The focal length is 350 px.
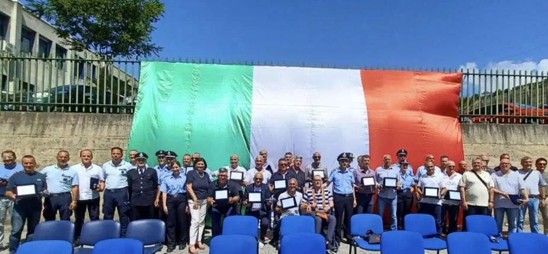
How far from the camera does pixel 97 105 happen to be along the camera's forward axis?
26.9 feet

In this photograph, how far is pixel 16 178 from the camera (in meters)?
5.35

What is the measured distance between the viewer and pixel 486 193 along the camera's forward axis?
258 inches

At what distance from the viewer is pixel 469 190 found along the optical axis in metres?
6.63

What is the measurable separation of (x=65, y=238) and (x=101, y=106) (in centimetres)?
437

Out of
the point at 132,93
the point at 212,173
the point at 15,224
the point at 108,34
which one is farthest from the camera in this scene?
the point at 108,34

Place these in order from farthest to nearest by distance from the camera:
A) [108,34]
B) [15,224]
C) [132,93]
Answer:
[108,34], [132,93], [15,224]

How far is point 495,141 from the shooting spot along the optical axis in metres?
8.87

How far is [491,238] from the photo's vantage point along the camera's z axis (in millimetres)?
5244

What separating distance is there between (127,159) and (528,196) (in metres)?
8.04

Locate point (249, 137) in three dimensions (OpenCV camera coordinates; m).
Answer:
(-0.55, 0.24, 7.79)

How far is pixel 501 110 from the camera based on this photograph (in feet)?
30.0

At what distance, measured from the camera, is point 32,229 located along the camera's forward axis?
18.3 feet

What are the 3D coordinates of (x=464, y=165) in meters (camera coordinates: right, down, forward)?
(3.82, 0.77, 7.19)

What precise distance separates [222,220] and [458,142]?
19.0 ft

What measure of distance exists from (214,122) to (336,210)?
3.23 metres

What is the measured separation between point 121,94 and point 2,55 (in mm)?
3106

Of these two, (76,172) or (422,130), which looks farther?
(422,130)

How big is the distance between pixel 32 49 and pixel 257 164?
24.8 metres

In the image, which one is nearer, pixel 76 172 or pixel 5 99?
pixel 76 172

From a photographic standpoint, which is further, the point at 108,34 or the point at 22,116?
the point at 108,34

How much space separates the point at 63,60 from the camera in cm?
821

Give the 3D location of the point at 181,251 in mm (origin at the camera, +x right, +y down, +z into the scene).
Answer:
(-1577, 2131, 5843)
